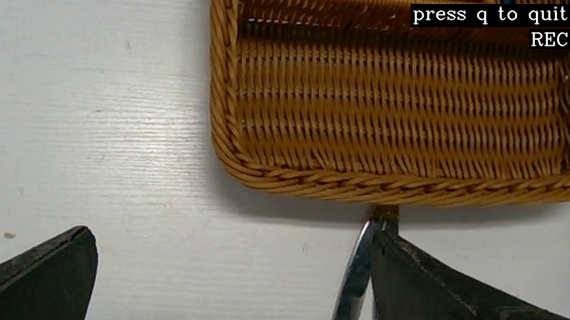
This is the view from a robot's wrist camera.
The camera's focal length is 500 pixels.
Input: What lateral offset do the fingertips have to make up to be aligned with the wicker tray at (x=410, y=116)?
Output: right: 124 mm
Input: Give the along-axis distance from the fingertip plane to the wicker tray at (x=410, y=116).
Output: 190 mm
